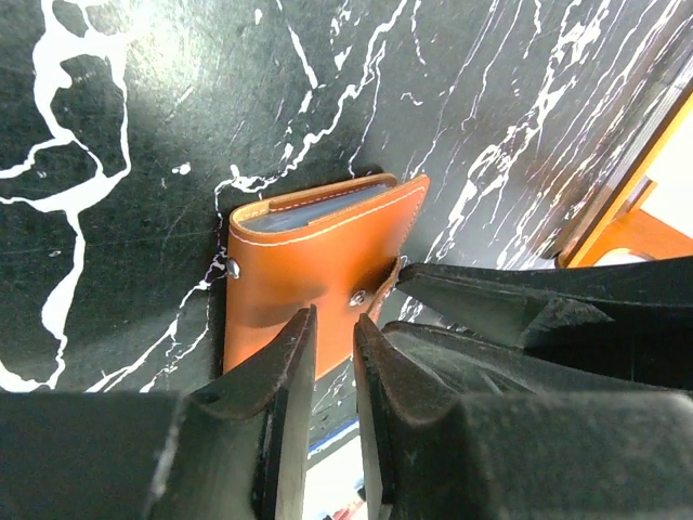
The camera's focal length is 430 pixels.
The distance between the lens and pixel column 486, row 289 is 15.9 cm.
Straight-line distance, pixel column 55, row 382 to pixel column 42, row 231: 5.5 cm.
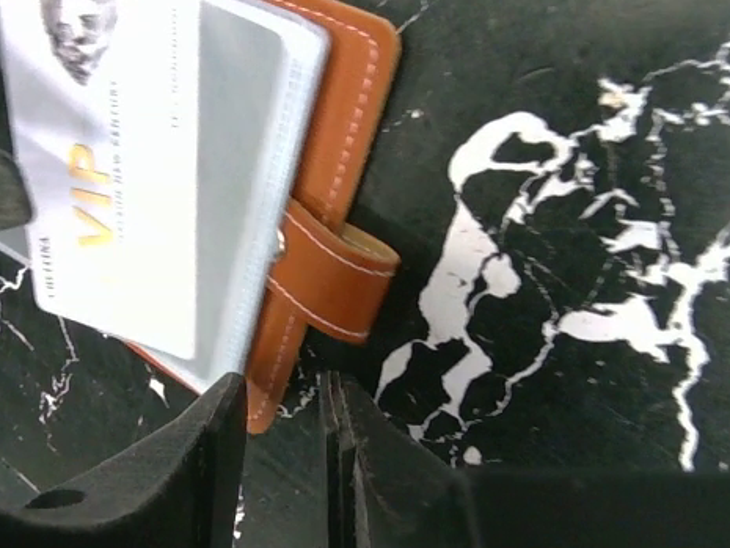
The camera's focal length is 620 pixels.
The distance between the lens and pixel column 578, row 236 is 11.7 cm.
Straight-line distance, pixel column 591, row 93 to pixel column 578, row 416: 6.2 cm.
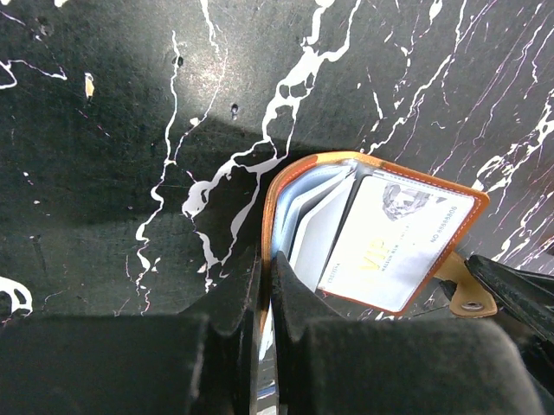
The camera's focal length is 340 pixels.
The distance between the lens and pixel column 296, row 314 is 7.7 cm.
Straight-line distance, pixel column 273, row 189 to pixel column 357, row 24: 7.3 cm.
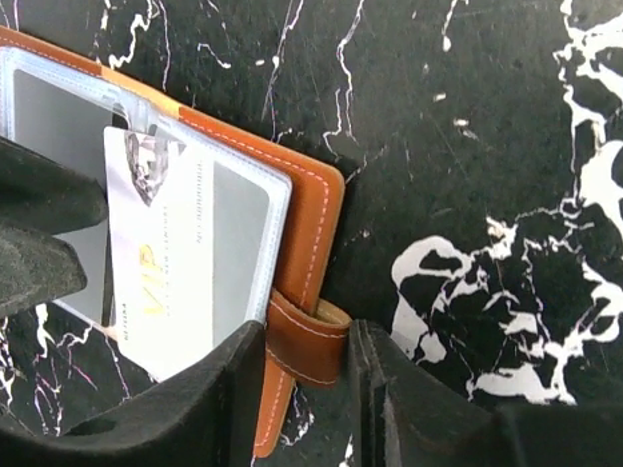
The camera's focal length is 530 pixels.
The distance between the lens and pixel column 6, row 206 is 17.8 cm.
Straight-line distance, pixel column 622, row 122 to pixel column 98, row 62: 16.1 cm.
